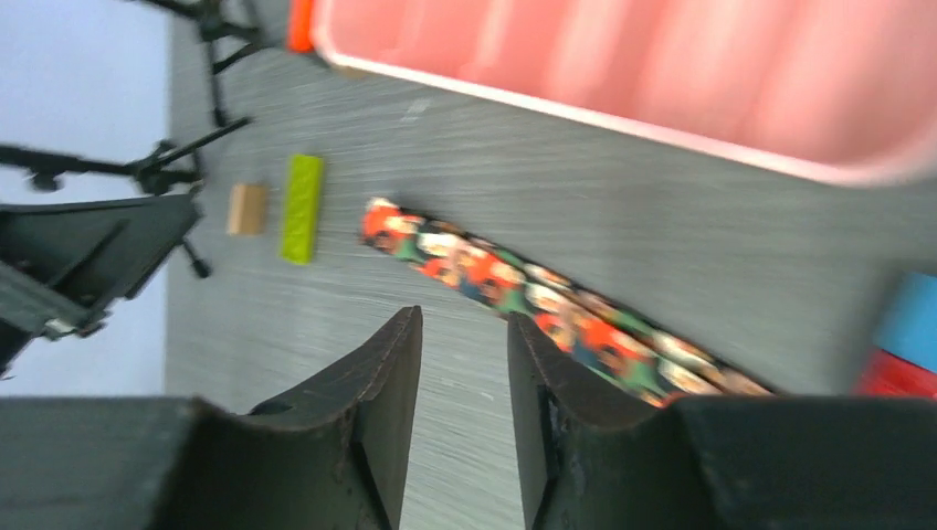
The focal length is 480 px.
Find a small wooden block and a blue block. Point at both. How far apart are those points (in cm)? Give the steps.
Small wooden block: pixel (249, 193), depth: about 46.4 cm
Blue block: pixel (906, 337), depth: about 17.8 cm
Difference across the image: about 39.3 cm
Depth difference = 46.4 - 17.8 = 28.6 cm
Distance = sqrt(difference across the image^2 + depth difference^2) = sqrt(39.3^2 + 28.6^2) = 48.6 cm
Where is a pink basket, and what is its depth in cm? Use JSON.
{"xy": [786, 85], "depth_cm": 22.2}
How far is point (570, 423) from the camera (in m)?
0.064
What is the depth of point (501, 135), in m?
0.316
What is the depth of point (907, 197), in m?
0.200
